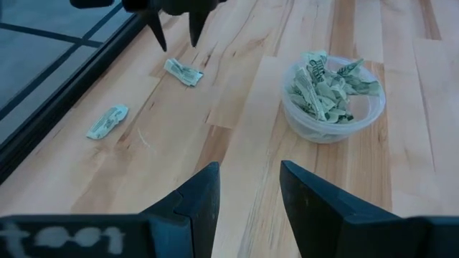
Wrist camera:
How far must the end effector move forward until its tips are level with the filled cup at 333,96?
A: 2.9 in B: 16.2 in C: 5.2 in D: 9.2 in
C
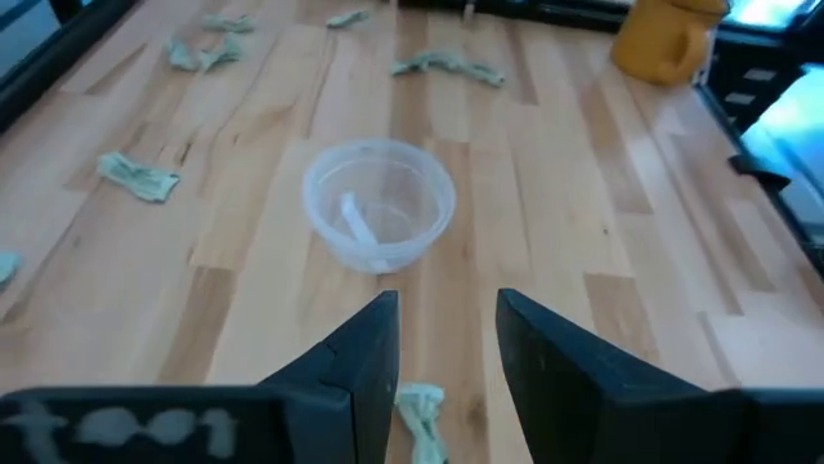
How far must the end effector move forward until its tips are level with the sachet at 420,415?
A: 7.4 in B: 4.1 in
B
